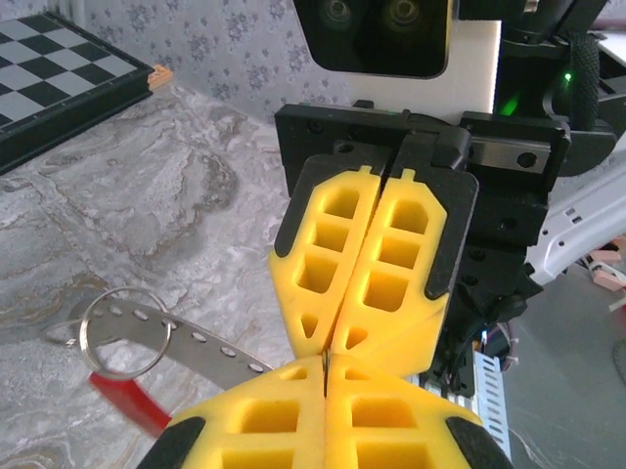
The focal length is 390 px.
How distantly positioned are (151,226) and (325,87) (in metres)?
0.402

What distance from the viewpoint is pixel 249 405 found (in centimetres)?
7.0

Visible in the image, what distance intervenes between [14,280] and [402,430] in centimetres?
40.9

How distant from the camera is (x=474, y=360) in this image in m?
0.496

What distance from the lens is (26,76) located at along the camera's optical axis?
18.21 inches

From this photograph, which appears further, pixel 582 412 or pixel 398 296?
pixel 582 412

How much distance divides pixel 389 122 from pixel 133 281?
34.7 centimetres

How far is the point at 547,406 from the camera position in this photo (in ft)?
1.597

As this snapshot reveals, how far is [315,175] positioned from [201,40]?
675 millimetres

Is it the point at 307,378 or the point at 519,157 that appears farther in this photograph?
the point at 519,157

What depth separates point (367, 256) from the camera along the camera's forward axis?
0.107 m

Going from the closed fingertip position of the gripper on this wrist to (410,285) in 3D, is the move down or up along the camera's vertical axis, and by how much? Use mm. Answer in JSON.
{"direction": "up", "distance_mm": 22}

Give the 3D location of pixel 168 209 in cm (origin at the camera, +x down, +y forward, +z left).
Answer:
(-3.1, 46.6, 18.1)

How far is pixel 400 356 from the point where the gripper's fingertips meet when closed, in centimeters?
2.2

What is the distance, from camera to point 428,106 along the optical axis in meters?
0.135

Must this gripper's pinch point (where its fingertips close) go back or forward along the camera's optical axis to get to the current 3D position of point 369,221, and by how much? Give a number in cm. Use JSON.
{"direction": "forward", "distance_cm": 2.0}

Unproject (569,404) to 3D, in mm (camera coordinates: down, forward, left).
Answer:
(224, 502, -333)

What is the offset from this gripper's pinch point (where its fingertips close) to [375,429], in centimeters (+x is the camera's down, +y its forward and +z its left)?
(-0.4, -3.2, -0.8)

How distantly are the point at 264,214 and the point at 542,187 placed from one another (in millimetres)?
418

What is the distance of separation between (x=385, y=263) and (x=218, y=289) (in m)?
0.345

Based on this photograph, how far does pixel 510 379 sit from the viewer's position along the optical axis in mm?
495

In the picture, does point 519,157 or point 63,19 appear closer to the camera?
point 519,157

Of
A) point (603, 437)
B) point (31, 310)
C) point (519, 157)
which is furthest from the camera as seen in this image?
point (603, 437)

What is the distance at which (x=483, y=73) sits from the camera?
11.6 centimetres

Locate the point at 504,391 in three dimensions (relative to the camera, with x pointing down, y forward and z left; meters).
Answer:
(0.197, 0.479, -0.235)

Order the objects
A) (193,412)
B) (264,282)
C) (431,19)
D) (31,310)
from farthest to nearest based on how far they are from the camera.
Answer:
(264,282), (31,310), (431,19), (193,412)

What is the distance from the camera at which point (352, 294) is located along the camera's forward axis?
103 millimetres
